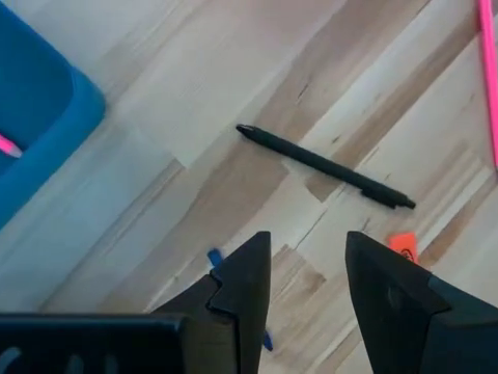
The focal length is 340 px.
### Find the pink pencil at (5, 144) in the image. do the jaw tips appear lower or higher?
Lower.

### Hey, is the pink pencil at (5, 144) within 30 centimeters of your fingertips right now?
Yes.

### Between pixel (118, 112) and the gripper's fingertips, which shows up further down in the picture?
The gripper's fingertips.

